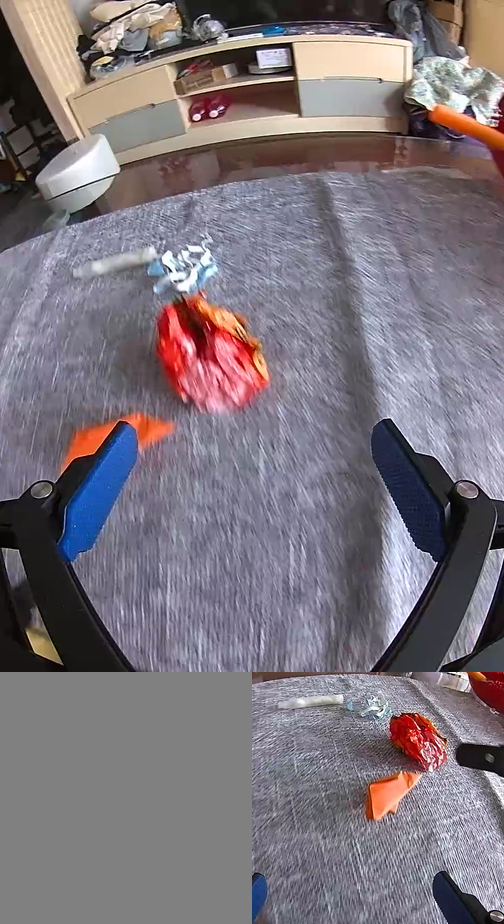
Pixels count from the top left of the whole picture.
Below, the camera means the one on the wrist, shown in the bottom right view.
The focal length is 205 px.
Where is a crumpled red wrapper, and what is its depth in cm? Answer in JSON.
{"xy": [419, 741], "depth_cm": 19.1}
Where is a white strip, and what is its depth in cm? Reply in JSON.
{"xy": [310, 701], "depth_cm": 22.8}
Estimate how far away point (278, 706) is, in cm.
22.7
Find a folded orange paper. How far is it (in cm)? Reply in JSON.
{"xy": [389, 795], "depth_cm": 16.2}
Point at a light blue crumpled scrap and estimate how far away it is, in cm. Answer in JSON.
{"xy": [374, 705], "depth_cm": 22.8}
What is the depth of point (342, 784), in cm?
18.4
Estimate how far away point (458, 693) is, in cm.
35.7
